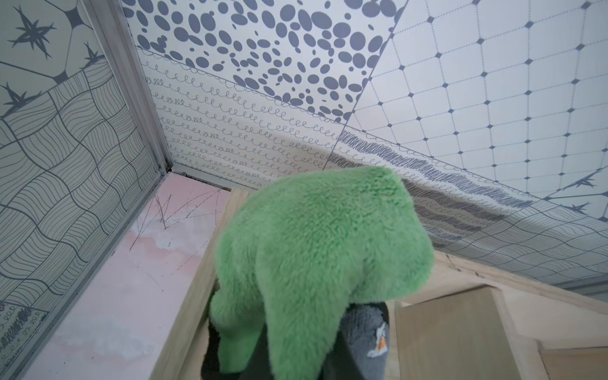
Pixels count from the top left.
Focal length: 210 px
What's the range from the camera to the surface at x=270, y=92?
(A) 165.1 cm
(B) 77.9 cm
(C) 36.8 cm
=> C
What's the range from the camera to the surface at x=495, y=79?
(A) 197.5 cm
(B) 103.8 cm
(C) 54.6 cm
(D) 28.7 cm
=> D
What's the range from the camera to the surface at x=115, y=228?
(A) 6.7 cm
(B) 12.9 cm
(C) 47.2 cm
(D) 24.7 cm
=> C
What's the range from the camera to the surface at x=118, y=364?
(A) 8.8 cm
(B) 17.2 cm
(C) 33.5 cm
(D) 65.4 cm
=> C
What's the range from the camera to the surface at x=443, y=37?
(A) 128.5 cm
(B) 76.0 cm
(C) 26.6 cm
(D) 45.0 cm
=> C
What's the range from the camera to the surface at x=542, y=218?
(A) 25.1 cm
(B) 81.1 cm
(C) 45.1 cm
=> C
